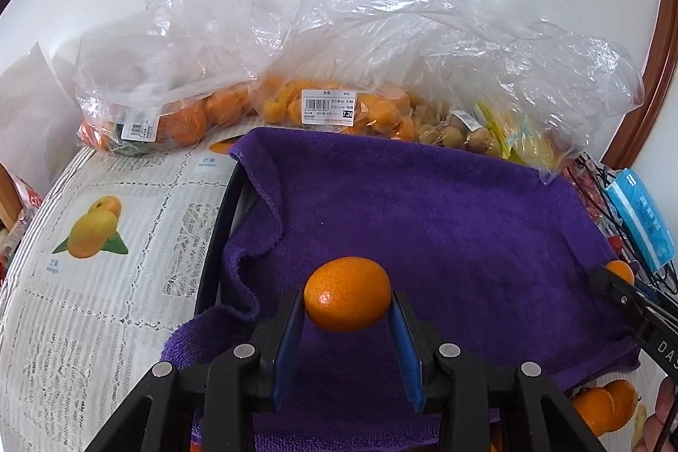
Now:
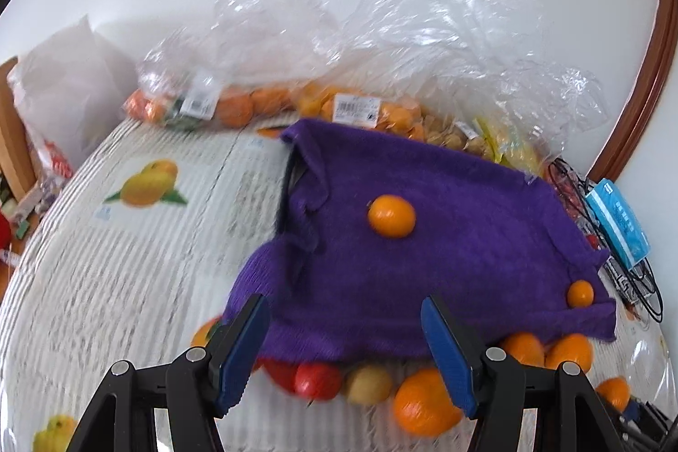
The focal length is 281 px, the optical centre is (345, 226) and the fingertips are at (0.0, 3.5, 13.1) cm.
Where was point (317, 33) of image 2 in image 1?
[255, 21]
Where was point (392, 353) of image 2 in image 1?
out of view
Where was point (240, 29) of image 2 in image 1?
[173, 30]
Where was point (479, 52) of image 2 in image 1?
[473, 15]
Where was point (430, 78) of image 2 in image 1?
[416, 60]
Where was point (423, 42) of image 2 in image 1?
[391, 7]
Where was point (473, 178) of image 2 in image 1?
[477, 180]
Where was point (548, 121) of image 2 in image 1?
[569, 108]
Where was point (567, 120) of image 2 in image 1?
[598, 109]
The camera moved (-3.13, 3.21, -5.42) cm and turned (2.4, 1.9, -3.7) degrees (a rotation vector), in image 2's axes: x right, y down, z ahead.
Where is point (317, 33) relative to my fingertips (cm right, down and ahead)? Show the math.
In image 1: (255, 21)
Lens distortion: too large to triangulate
Depth ≈ 19.5 cm
Right of the camera ≈ -2.4 cm
Down from the camera ≈ -16.3 cm
Offset = (right, down, depth) − fingertips = (-2.4, -16.3, 19.5) − (0.0, 3.5, 13.1) = (-2.4, -19.8, 6.4) cm
Would closing now pinch that exact spot? no
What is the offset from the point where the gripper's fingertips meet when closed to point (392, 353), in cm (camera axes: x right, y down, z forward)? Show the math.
In image 1: out of view, so can't triangulate
Depth ≈ 14.1 cm
Right of the camera ≈ 2.6 cm
Down from the camera ≈ 7.0 cm
Offset = (right, down, depth) − fingertips = (2.6, 7.0, 14.1) − (0.0, 3.5, 13.1) = (2.6, 3.5, 1.0) cm
Would closing now pinch that exact spot? no
